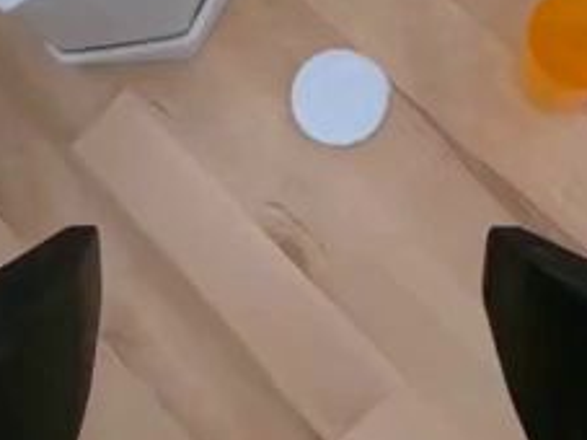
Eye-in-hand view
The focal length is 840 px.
1. I'd like the distance from the camera to the uncapped orange bottle. I need it in mm. Reply in plain English.
The depth is 313 mm.
2. teleop here, will the loose white cap fit between the pads at 90 mm open?
yes
3. How much distance separates the camera from the loose white cap? I need it in mm. Reply in plain English.
Approximately 394 mm.
